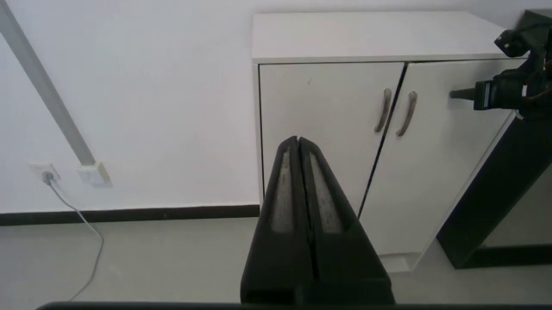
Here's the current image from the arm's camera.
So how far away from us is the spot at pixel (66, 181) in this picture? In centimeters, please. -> 94.3
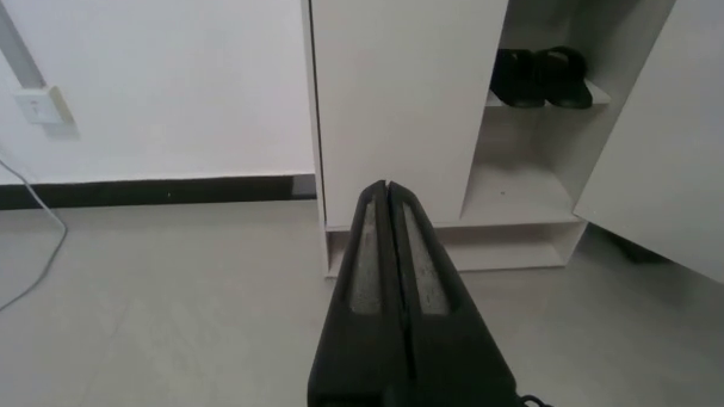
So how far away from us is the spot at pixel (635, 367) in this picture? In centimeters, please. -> 65.6
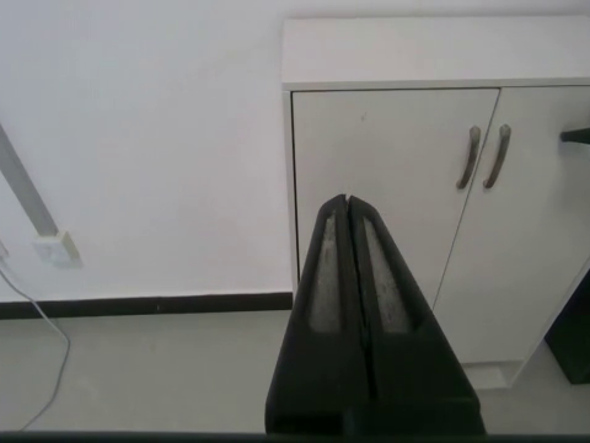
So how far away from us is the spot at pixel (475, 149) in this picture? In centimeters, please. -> 48.0
